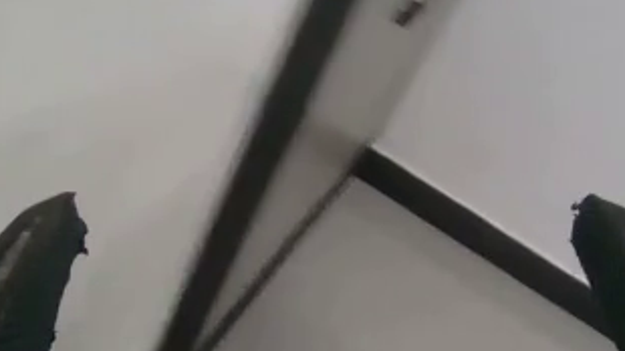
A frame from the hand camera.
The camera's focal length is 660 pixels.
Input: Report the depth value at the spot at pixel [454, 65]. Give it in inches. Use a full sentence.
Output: The spot at pixel [454, 65] appears at a camera distance of 42.0 in.
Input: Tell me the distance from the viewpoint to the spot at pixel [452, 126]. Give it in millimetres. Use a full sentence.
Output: Measured from the camera, the spot at pixel [452, 126] is 1117 mm away.
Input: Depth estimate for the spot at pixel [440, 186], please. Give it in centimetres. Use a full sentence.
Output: The spot at pixel [440, 186] lies at roughly 117.0 cm from the camera.
